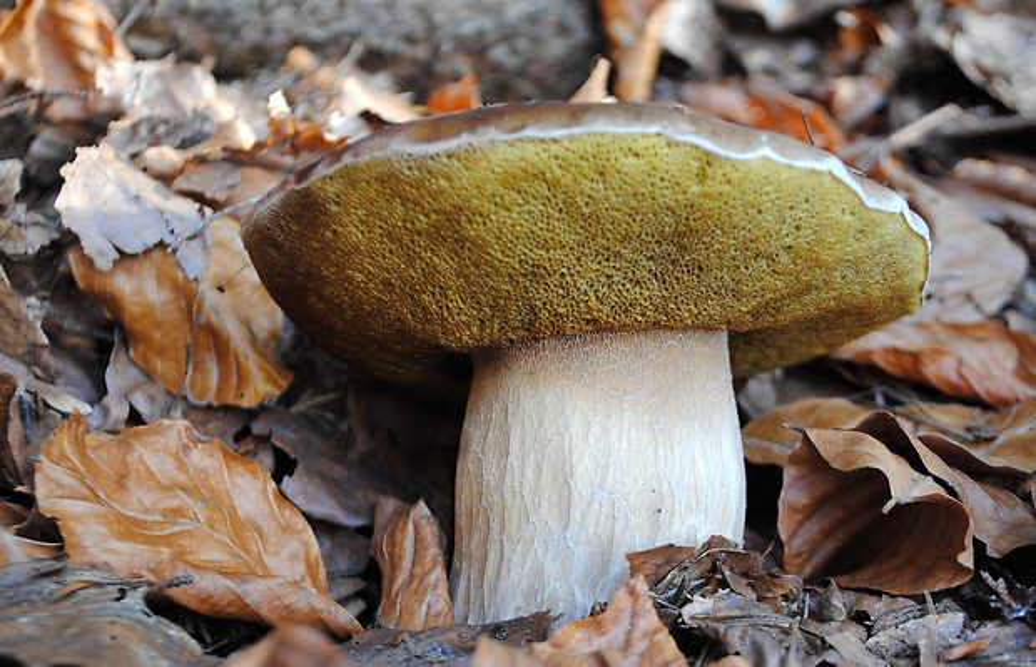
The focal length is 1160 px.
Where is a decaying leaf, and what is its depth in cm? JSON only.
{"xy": [187, 522], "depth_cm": 22.6}
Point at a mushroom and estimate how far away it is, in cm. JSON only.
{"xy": [584, 313], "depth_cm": 23.2}
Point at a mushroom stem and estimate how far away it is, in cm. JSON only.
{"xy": [592, 467], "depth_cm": 23.8}
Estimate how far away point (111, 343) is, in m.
0.272
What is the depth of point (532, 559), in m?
0.238
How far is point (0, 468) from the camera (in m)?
0.229
